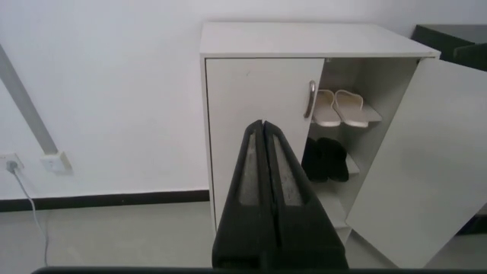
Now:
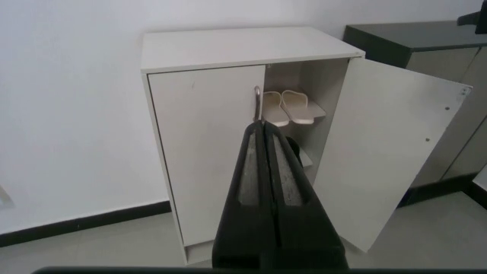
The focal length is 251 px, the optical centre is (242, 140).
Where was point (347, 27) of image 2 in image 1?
[417, 26]
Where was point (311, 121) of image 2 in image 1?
[365, 124]
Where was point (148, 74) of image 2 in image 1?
[206, 59]
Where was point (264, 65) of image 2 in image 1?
[323, 59]
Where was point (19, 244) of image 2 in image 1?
[74, 209]
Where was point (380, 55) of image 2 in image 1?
[456, 59]
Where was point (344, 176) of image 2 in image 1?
[395, 189]
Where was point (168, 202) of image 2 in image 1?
[208, 191]
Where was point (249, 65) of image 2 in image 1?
[308, 58]
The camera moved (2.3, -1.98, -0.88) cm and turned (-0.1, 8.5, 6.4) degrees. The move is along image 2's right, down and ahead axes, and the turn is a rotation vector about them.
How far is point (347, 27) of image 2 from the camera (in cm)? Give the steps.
In image 1: (417, 26)
Lens distortion: small
Corrected for the turn = (417, 26) rotated by (0.1, -8.5, -6.4) degrees = (354, 19)
Shift in y = 19 - 27 = -8 px, too small to triangulate
Depth ≈ 85.7 cm
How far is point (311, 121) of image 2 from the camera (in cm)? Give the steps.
In image 1: (365, 124)
Lens distortion: small
Corrected for the turn = (365, 124) rotated by (0.1, -8.5, -6.4) degrees = (319, 114)
Shift in x = 319 - 311 = 8 px, too small to triangulate
Depth ≈ 70.1 cm
